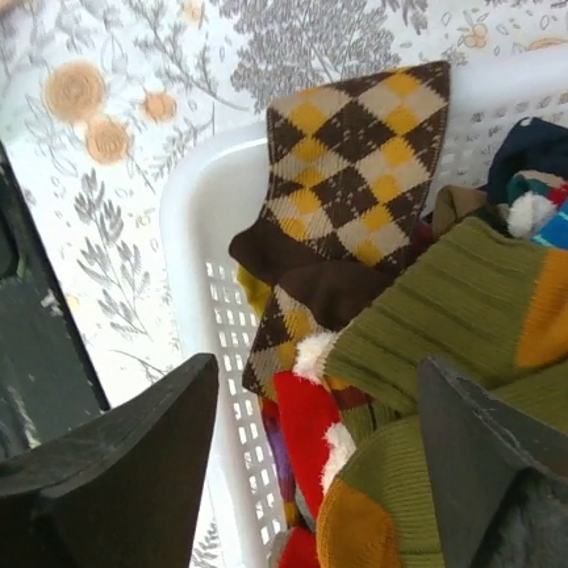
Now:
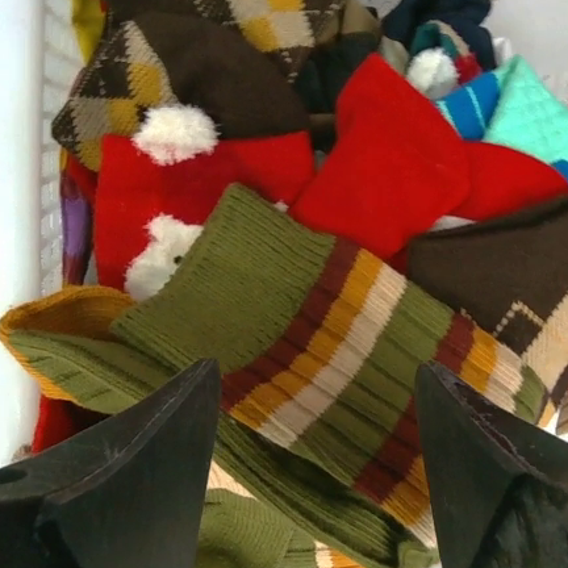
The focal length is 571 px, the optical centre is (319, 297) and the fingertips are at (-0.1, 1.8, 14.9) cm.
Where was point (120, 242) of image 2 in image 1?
[308, 455]
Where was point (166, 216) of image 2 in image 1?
[336, 424]
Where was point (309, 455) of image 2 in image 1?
out of view
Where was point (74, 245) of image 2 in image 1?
[283, 469]
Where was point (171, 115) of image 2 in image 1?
[312, 343]
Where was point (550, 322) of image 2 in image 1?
out of view
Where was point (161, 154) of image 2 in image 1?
[315, 375]
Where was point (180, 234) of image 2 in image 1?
[350, 436]
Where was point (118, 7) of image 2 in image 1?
[269, 279]
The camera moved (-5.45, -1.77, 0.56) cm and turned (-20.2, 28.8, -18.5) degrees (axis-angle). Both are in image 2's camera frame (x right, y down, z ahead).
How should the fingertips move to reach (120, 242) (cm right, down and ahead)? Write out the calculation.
Match in image 1: (308, 455)
Lens distortion: small
With the camera's turn undone = (308, 455) rotated by (20.2, -28.8, 18.5) degrees = (-26, 192)
Parallax in x = -26 - 120 = -146 px
Pixels from centre = -26 - 319 = -345 px
Depth = (focal length * move right - pixels from centre * move ahead) / parallax = (571 * (-5.45) - (-345) * 0.56) / (-146) = (-3111.95 - (-193.2)) / (-146) = -2918.75 / (-146) = 20.0 cm
Right of the camera = (x - centre x) * depth / focal length = (120 - 319) * 20.0 / 571 = -7.0 cm
Down from the camera = (y - centre y) * depth / focal length = (242 - 297) * 20.0 / 571 = -1.9 cm
Offset = (right, down, depth) - fingertips = (-7.0, -1.9, 20.0) - (-0.1, 1.8, 14.9) = (-6.9, -3.7, 5.1) cm
Between the fingers? no
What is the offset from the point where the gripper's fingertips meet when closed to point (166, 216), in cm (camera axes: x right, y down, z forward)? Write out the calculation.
Match in image 1: (336, 424)
Lens distortion: small
With the camera's turn undone = (336, 424) rotated by (20.2, -28.8, 18.5) degrees = (18, 170)
Parallax in x = 18 - 166 = -148 px
Pixels from centre = 18 - 319 = -301 px
Depth = (focal length * move right - pixels from centre * move ahead) / parallax = (571 * (-5.45) - (-301) * 0.56) / (-148) = (-3111.95 - (-168.56)) / (-148) = -2943.39 / (-148) = 19.9 cm
Right of the camera = (x - centre x) * depth / focal length = (166 - 319) * 19.9 / 571 = -5.3 cm
Down from the camera = (y - centre y) * depth / focal length = (216 - 297) * 19.9 / 571 = -2.8 cm
Offset = (right, down, depth) - fingertips = (-5.3, -2.8, 19.9) - (-0.1, 1.8, 14.9) = (-5.2, -4.6, 5.0) cm
Between the fingers? no
